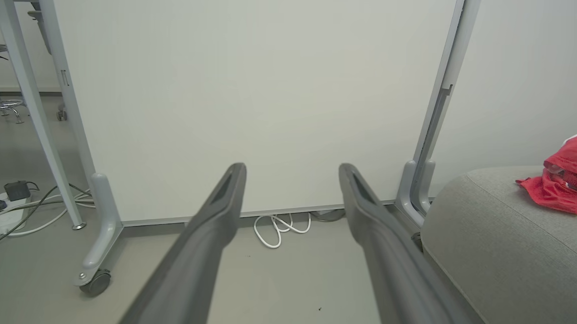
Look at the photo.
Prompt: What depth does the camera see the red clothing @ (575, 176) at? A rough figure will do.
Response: 0.39 m

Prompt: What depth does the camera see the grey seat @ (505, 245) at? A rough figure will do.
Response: 0.42 m

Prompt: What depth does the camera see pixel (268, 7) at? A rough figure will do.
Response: 0.55 m

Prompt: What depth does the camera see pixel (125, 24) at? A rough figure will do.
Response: 0.53 m

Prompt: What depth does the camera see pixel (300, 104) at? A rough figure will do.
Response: 0.67 m

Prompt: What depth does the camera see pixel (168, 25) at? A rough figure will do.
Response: 0.54 m

